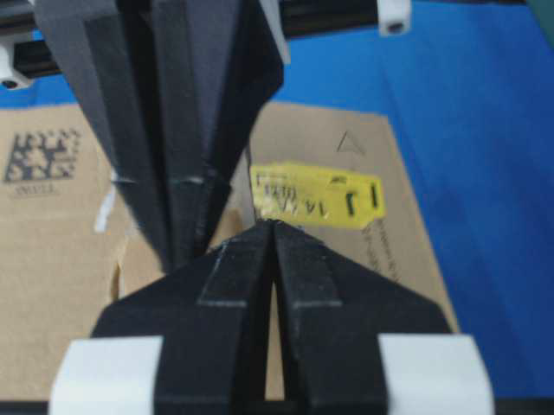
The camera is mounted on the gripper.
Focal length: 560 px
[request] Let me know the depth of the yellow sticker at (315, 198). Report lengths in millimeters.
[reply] 250mm.
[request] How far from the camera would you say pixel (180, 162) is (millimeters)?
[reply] 148mm.
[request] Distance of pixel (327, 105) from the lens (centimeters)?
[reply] 45.5cm.
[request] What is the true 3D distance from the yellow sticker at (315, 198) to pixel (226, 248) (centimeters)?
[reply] 12.3cm.
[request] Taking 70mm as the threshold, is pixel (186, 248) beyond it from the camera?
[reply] Yes.
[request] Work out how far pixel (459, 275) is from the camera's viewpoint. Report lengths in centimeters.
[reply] 35.8cm.
